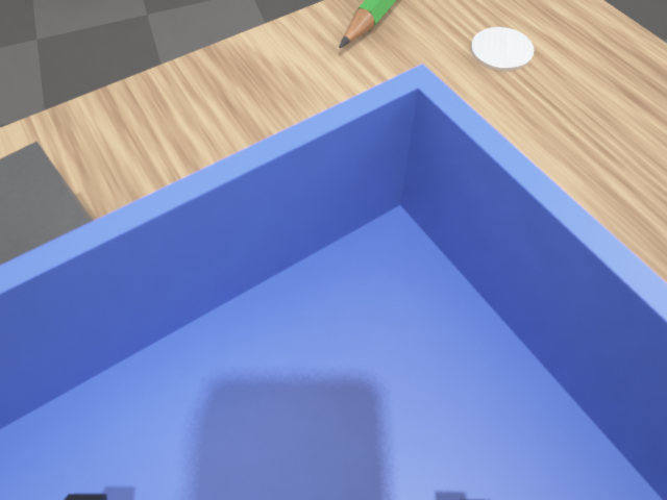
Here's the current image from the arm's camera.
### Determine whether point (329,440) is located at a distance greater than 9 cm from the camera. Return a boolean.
true

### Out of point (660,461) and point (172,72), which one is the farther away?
point (172,72)

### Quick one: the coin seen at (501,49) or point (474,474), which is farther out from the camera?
the coin seen at (501,49)

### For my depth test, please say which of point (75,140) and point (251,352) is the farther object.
point (75,140)

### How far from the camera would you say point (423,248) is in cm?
15.7 cm

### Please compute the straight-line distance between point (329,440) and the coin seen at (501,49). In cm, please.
15.7 cm

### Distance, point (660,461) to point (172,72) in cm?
19.4 cm

